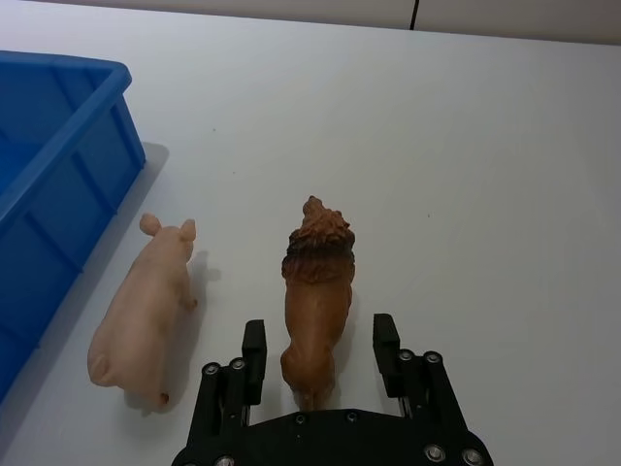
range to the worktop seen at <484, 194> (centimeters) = 27.7
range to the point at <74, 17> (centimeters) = 44.3
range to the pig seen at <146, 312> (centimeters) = 16.5
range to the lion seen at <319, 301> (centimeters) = 16.4
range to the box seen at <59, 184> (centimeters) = 20.0
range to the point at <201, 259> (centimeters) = 23.9
